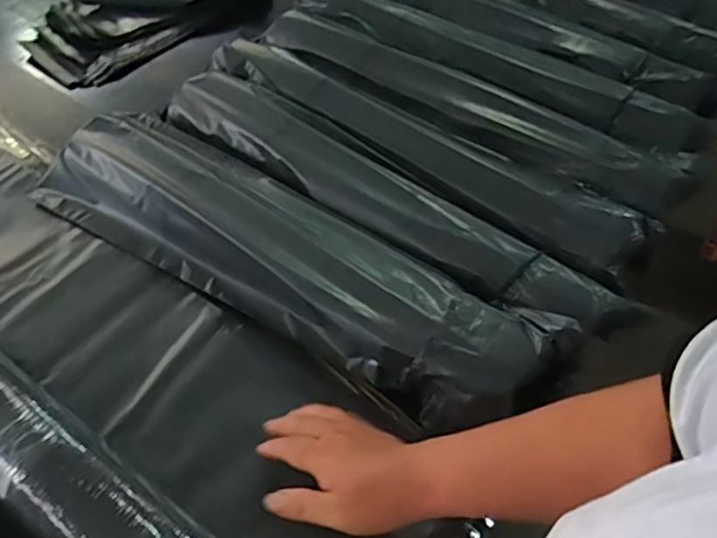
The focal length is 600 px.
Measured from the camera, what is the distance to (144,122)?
2.591 ft

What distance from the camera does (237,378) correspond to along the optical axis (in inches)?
24.91

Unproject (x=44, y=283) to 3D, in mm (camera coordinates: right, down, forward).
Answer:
(-361, 17, 693)

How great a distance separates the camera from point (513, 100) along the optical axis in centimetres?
91.3

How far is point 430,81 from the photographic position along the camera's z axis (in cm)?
91.0

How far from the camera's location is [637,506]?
0.268 metres

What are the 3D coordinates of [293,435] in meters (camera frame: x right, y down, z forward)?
(-0.056, 0.142, 0.513)

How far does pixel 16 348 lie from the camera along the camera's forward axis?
0.648m

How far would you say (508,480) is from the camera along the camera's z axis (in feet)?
1.417

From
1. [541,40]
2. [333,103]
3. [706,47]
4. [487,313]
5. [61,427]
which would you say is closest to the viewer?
[61,427]

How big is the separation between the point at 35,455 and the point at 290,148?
1.435 feet

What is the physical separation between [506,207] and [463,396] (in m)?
0.288

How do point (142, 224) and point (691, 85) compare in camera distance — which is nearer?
point (142, 224)

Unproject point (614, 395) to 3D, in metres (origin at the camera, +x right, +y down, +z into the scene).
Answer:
(0.183, 0.090, 0.431)

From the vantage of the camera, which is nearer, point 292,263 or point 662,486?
point 662,486

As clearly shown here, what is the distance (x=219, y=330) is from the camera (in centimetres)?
66.5

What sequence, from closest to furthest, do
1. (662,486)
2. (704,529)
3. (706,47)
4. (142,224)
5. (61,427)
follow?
1. (704,529)
2. (662,486)
3. (61,427)
4. (142,224)
5. (706,47)

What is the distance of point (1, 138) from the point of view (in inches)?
34.15

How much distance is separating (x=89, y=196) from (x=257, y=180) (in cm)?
21.0

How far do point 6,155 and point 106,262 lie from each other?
268mm

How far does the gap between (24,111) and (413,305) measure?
28.05 inches

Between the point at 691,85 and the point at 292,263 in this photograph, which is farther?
the point at 691,85

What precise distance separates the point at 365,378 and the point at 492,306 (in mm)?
152
